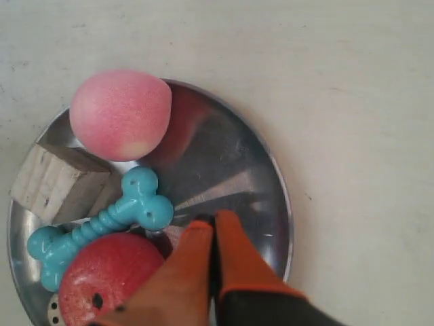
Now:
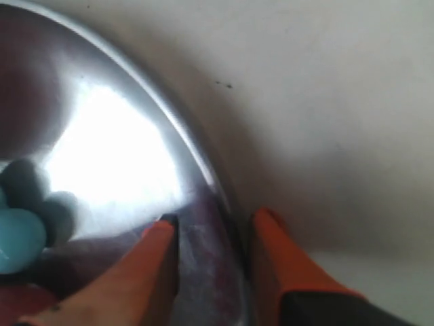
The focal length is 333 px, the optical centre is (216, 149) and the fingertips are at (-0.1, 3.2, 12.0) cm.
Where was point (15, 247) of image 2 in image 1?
[160, 216]
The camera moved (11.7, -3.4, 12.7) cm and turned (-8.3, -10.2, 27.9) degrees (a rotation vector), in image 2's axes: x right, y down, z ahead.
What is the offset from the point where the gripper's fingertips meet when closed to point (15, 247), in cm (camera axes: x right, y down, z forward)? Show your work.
Same point in image 1: (160, 216)
Lens distortion: small
Corrected for the turn = (160, 216) rotated by (8.3, 10.2, -27.9) degrees = (243, 172)
Disparity in x = 243 - 15 = 228 px
Pixels from centre = 243 - 216 = 27 px
Depth = (focal length × move right - pixels from centre × move ahead) / disparity = (333 × 11.7 - 27 × 12.7) / 228 = (3896.1 - 342.9) / 228 = 3553.2 / 228 = 15.6 cm
Right of the camera = (x - centre x) × depth / focal length = (15 - 216) × 15.6 / 333 = -9.4 cm
Down from the camera = (y - centre y) × depth / focal length = (247 - 149) × 15.6 / 333 = 4.6 cm
From the fingertips = (right, down, depth) - fingertips = (-9.4, 4.6, 15.6) - (-0.1, 3.2, 12.0) = (-9.3, 1.4, 3.6) cm
Between the fingers? no
